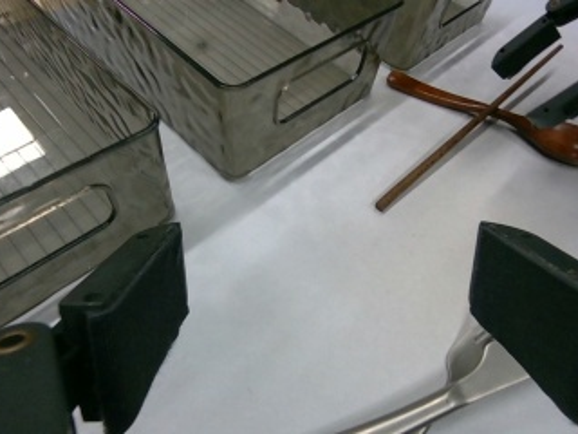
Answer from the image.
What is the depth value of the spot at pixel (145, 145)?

179 millimetres

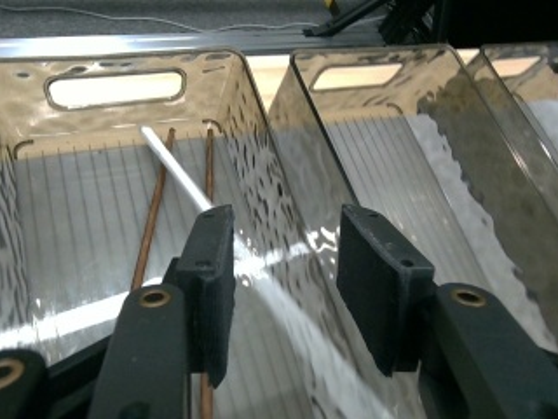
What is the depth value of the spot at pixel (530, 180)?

284 millimetres

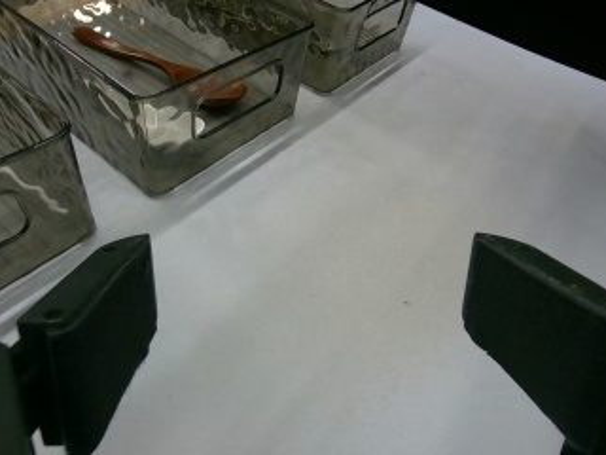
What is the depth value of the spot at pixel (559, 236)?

310 millimetres

